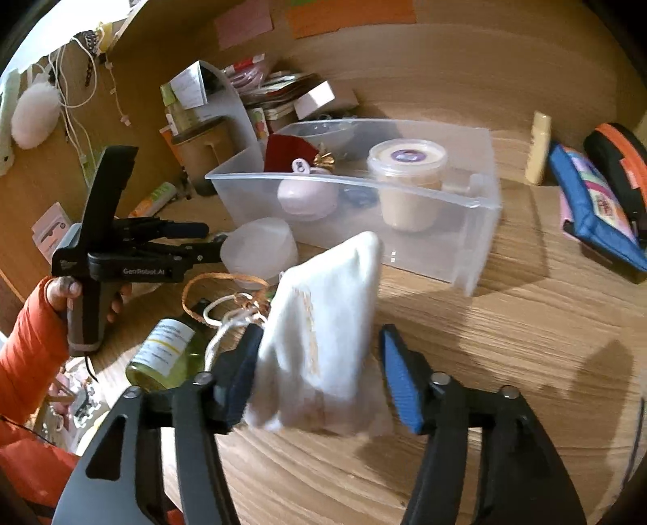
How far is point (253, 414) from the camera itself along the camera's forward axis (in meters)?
0.095

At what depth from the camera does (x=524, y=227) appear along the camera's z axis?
187 millimetres

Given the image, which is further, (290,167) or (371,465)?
(290,167)

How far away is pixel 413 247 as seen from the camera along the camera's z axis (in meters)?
0.163

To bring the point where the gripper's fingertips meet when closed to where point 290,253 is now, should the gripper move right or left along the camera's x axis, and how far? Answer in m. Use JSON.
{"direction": "left", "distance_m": 0.024}

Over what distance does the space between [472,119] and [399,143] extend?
190 millimetres

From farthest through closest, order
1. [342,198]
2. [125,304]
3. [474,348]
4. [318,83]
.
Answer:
[318,83] > [125,304] > [342,198] > [474,348]

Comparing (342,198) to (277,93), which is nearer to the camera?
(342,198)

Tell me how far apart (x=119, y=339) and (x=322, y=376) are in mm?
236

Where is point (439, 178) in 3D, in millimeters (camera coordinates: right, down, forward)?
(89, -67, 162)

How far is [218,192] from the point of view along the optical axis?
0.781ft

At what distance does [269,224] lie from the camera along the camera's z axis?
0.213 meters

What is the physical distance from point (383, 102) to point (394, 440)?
412 mm

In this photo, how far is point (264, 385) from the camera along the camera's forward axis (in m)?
0.097

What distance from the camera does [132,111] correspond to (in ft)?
1.003

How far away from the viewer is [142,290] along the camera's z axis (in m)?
0.241

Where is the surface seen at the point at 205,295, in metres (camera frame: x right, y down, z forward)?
(-0.106, 0.024, 0.214)

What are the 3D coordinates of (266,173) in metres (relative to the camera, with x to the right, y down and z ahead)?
(-0.042, -0.075, 0.184)

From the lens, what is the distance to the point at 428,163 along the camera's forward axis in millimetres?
163

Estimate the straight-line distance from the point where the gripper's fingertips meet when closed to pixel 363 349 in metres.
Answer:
0.031

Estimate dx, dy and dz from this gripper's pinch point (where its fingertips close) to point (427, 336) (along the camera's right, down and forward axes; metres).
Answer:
(0.068, 0.007, 0.016)

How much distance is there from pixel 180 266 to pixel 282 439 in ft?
0.481

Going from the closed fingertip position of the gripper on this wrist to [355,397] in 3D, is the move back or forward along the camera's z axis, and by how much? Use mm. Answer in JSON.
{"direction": "back", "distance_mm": 28}

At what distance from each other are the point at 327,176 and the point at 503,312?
0.509 ft

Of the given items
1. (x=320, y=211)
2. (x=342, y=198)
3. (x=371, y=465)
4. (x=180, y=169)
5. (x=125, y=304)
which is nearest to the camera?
(x=371, y=465)

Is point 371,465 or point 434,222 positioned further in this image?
point 434,222

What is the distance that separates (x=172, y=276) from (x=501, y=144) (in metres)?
0.433
